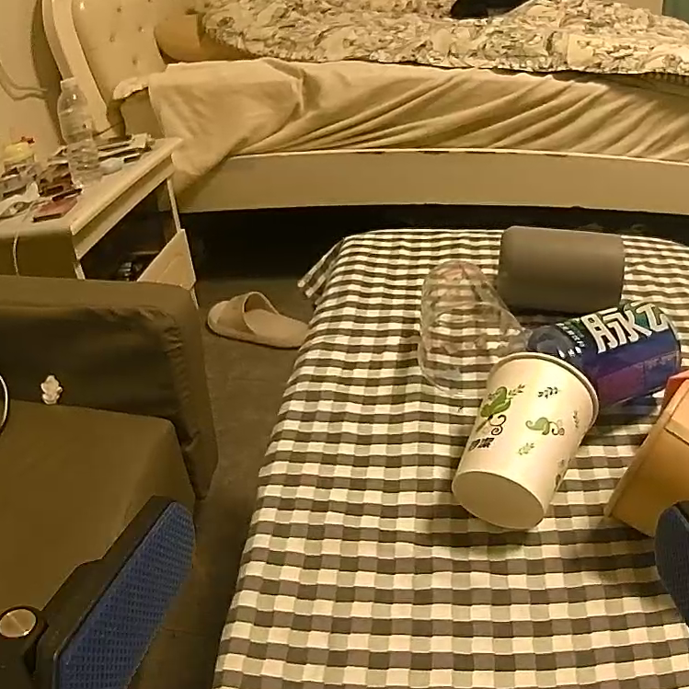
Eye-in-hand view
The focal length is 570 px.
Quick check: the white paper cup wider than 25 mm? Answer: yes
From the camera's point of view, which is nearer: the white paper cup or the nightstand? Answer: Looking at the white paper cup and the nightstand, the camera sits closer to the white paper cup.
wondering how long the white paper cup is Answer: Based on the photo, the length of the white paper cup is estimated at 100 mm.
